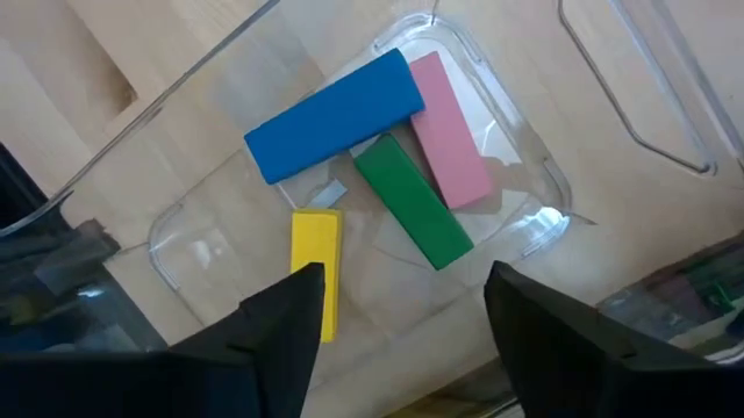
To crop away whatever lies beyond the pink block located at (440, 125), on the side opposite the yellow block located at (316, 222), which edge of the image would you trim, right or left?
right
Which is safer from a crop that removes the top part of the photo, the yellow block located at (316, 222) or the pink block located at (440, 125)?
the yellow block
